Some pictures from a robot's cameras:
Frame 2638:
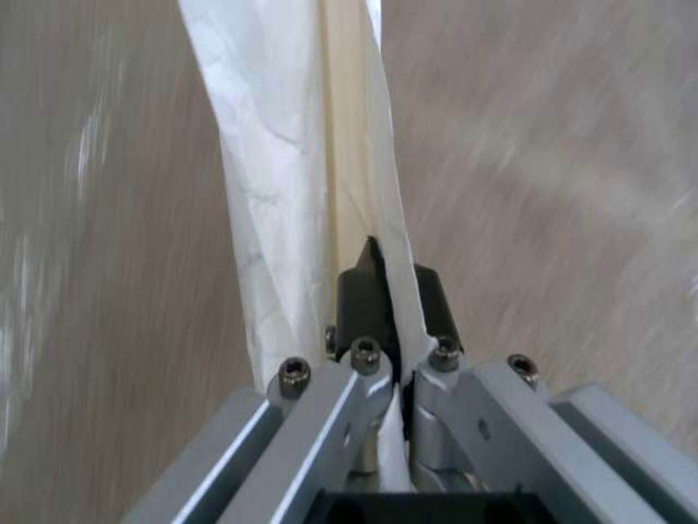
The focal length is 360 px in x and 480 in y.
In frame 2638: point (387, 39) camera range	28 centimetres
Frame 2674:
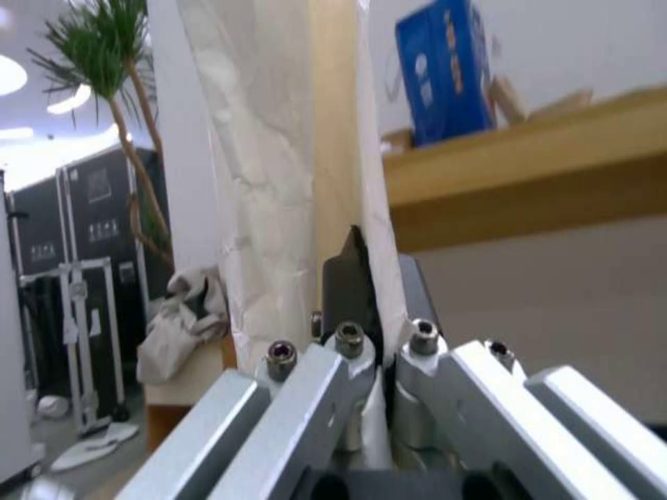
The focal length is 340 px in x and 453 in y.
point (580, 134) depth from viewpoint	81 centimetres
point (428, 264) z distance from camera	136 centimetres
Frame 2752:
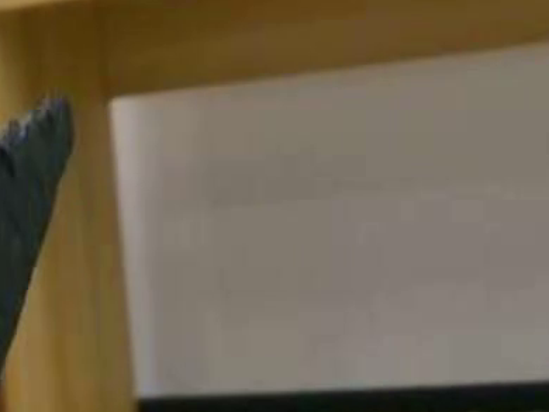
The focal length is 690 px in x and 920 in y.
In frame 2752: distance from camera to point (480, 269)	142 centimetres
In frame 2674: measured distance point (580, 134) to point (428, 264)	64 centimetres
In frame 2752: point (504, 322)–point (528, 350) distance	6 centimetres
